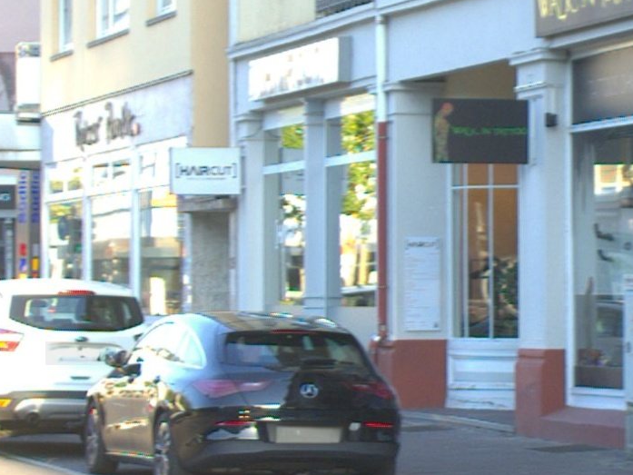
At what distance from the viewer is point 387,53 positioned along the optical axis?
114 feet

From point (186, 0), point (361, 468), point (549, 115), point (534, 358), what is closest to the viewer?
point (361, 468)

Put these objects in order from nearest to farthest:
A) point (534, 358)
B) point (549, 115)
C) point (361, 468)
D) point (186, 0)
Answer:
1. point (361, 468)
2. point (549, 115)
3. point (534, 358)
4. point (186, 0)

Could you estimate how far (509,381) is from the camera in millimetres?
32983

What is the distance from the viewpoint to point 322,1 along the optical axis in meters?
37.5

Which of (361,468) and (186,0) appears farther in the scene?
(186,0)

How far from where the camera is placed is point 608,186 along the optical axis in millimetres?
28908

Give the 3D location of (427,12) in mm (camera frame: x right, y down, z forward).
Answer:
(1180, -2379, 33196)

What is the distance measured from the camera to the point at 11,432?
1153 inches

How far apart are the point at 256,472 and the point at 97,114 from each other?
90.3ft

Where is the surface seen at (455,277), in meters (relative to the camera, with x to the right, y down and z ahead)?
(1.49, 0.43, 33.45)

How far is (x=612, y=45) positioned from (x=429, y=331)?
5.86 m

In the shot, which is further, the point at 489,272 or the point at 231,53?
the point at 231,53

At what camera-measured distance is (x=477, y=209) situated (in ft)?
110

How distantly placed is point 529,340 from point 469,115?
4.58m

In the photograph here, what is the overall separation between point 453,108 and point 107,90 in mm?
17552

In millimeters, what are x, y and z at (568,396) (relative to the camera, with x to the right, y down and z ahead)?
(2330, 1458, 28756)

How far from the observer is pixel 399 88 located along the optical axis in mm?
34138

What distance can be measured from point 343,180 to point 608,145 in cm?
832

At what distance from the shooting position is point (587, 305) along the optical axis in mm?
28798

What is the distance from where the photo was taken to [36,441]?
94.5 feet

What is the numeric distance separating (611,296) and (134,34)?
802 inches

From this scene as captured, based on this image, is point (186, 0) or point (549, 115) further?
point (186, 0)
